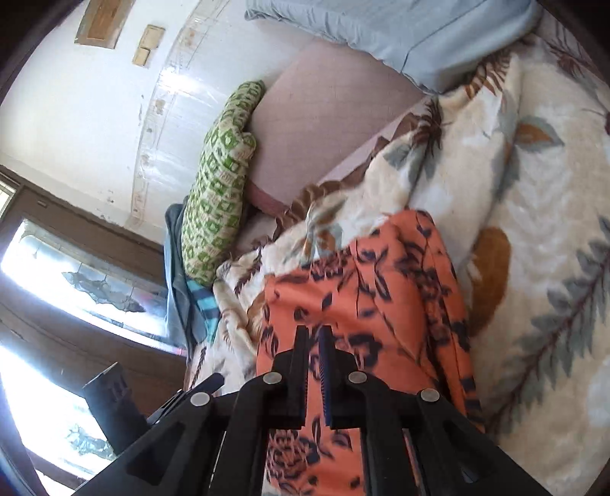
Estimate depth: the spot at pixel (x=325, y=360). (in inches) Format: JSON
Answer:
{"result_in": 4}
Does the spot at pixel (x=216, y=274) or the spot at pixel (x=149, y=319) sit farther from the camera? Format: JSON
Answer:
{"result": "spot at pixel (x=149, y=319)"}
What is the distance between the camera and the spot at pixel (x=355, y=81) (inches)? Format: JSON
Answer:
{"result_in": 13}
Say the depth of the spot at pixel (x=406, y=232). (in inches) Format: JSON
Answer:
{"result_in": 8}
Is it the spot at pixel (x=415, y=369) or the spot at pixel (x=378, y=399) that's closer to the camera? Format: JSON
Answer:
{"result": "spot at pixel (x=378, y=399)"}
